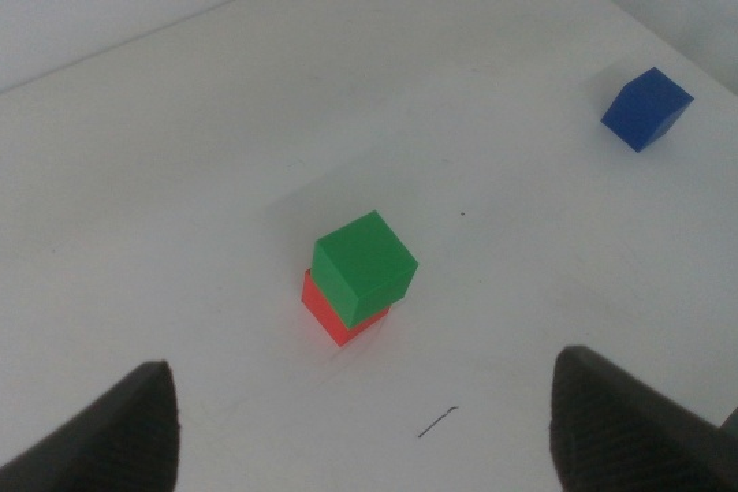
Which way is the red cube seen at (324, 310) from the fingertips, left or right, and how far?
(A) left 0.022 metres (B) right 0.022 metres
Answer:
A
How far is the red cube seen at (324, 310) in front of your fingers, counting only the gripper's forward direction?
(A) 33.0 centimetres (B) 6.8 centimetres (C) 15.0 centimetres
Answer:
A
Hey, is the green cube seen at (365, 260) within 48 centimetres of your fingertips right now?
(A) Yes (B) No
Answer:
A
